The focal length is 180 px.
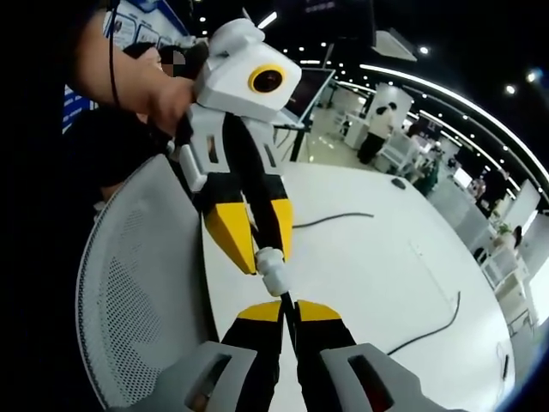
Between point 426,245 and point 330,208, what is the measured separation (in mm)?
417

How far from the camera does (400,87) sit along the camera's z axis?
347.2cm

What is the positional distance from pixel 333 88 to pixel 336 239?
600.1cm

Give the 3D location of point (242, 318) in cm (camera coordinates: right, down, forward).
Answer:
(-2.0, 5.2, 7.7)

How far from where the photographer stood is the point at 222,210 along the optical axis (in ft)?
0.344

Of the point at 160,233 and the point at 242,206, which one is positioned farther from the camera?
the point at 160,233

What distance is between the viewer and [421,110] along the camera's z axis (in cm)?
349.0

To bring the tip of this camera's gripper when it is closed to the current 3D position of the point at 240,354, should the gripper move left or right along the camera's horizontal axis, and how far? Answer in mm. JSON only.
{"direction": "left", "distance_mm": 19}

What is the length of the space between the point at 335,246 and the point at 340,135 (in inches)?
175.39

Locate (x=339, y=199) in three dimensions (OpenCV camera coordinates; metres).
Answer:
(0.184, -0.044, 0.565)

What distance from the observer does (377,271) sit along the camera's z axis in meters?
0.373

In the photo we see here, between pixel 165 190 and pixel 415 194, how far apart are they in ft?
3.872

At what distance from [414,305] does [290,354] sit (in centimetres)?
32.7

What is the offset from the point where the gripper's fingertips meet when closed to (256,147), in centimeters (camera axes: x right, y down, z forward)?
(-2.5, -11.5, 1.4)

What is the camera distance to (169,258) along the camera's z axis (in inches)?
9.54

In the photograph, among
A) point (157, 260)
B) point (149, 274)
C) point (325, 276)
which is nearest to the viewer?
point (149, 274)

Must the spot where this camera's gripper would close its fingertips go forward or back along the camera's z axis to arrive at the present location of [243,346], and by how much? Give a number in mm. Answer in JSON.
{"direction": "back", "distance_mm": 70}

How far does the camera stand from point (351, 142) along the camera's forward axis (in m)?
3.723

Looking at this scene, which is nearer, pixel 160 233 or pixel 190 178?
pixel 190 178

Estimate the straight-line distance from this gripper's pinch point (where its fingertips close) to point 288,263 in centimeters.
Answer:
21.7

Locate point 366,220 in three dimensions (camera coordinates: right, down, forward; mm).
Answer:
(261, 22, 520)

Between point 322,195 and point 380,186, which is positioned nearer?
point 322,195

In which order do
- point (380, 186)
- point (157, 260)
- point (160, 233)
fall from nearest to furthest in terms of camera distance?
point (157, 260), point (160, 233), point (380, 186)

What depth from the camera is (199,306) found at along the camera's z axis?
0.239 meters

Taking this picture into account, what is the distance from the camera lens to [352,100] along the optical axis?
4493mm

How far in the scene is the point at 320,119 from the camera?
452.0cm

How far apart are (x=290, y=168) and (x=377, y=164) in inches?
118.05
